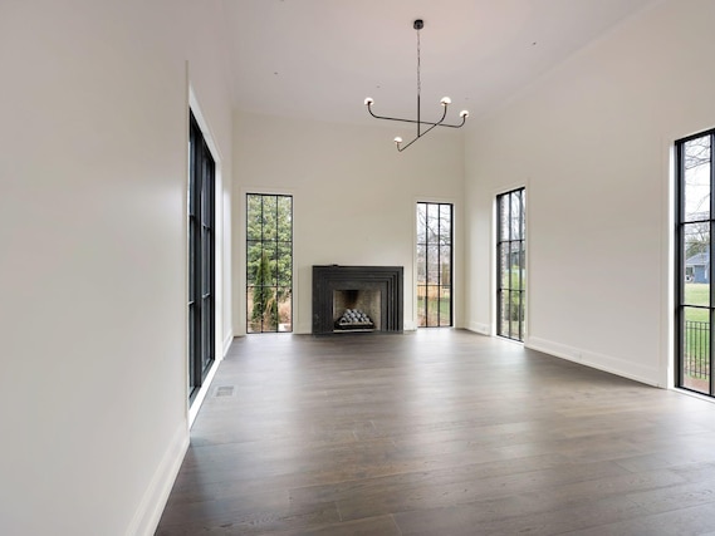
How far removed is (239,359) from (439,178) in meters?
5.00

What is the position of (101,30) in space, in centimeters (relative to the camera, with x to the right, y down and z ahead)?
(-85, -78, 125)

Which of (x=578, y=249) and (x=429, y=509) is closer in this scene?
(x=429, y=509)

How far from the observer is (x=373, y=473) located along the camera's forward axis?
218 centimetres

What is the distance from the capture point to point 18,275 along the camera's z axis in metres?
0.83

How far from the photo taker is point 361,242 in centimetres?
710

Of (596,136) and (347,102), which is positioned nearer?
(596,136)

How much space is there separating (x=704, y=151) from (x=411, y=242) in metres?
4.37

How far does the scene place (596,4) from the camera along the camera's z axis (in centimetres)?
394

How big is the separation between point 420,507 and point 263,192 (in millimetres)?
5769

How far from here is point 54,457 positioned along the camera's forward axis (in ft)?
3.14

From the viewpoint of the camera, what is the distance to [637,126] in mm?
4091

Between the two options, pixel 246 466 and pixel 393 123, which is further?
pixel 393 123

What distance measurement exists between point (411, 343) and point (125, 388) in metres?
4.96

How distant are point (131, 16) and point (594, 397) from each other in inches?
169

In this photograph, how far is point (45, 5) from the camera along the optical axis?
3.07 ft

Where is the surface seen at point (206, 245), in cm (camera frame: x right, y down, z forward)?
(-169, -25, 427)

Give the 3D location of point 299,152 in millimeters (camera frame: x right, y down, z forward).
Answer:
(-1038, -2075, 6850)

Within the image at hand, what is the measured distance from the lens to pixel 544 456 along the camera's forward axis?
2403mm

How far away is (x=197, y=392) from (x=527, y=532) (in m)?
2.77

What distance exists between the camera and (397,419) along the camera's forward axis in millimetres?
2958

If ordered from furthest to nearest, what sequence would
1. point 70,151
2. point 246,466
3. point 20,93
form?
point 246,466
point 70,151
point 20,93

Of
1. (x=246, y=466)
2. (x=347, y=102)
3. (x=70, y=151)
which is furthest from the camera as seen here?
(x=347, y=102)
